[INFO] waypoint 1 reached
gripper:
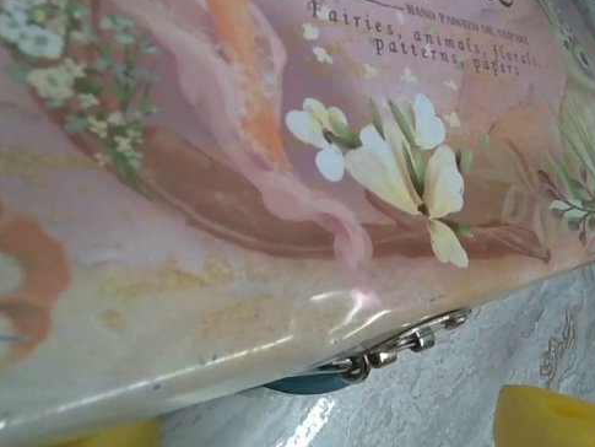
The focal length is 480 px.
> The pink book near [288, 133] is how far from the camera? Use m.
Approx. 0.065 metres
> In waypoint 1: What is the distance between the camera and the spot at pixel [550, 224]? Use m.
Approx. 0.098 metres
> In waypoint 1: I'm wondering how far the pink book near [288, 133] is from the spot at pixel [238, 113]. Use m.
Approx. 0.008 metres
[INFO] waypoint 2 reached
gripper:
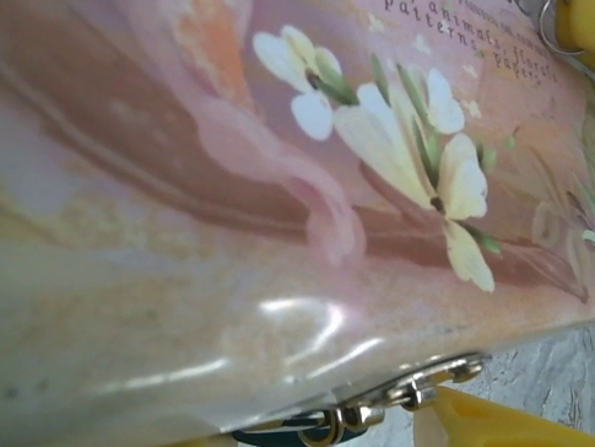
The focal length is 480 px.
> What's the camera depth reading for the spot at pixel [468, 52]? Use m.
Approx. 0.078 metres
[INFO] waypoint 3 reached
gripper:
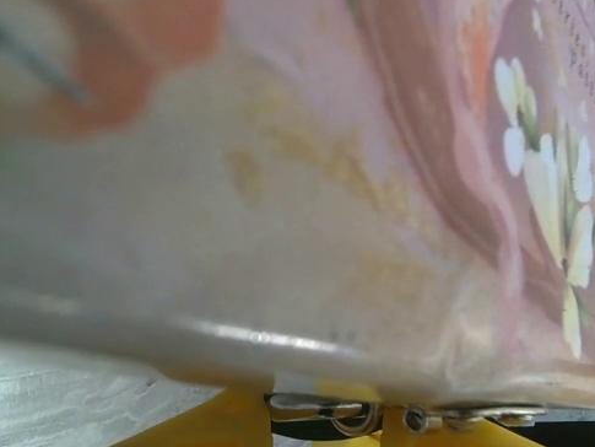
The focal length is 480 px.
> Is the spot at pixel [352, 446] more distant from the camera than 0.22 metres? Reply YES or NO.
NO
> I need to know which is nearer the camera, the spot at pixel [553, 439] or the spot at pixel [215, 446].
The spot at pixel [215, 446]
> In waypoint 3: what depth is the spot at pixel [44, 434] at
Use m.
Approx. 0.144 metres
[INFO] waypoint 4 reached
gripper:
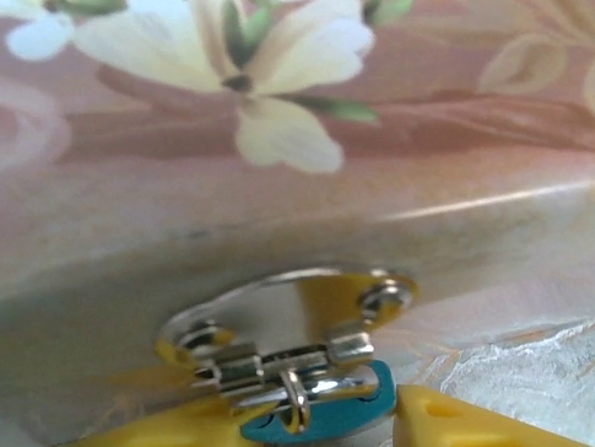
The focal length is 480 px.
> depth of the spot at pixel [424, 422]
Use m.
Approx. 0.072 metres
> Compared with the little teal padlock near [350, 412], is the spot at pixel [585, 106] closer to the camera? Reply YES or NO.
YES
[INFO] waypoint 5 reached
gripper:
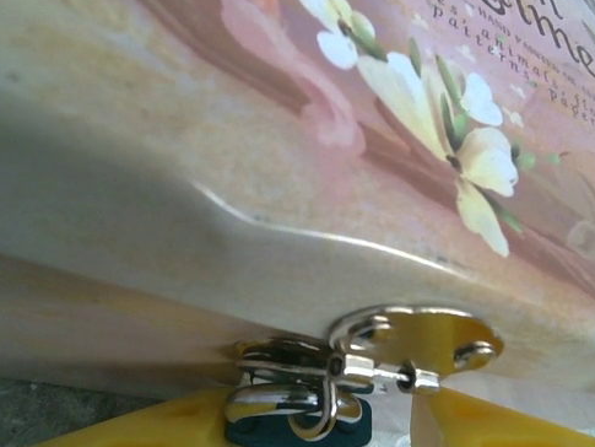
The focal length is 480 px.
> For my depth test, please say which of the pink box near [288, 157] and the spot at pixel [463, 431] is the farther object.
The spot at pixel [463, 431]
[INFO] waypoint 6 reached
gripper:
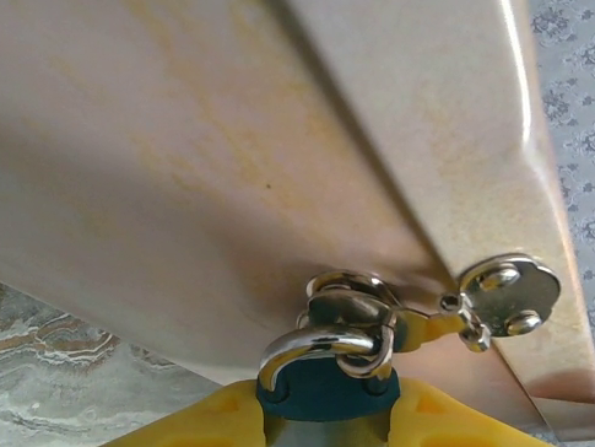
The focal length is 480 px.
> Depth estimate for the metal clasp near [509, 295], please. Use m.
Approx. 0.063 metres
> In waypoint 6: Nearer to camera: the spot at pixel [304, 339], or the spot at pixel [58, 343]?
The spot at pixel [304, 339]
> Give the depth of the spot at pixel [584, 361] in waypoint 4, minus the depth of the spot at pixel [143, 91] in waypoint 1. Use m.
0.064 metres
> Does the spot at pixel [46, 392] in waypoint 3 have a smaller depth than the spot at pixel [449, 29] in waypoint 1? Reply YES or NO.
NO
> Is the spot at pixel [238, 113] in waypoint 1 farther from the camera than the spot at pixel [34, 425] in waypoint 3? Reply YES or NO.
NO
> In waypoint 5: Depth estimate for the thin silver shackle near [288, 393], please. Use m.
Approx. 0.078 metres
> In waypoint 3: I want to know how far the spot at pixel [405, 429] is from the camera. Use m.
Approx. 0.070 metres
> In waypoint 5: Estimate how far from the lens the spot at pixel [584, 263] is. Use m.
Approx. 0.071 metres
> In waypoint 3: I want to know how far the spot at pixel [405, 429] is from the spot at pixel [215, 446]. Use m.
Approx. 0.028 metres
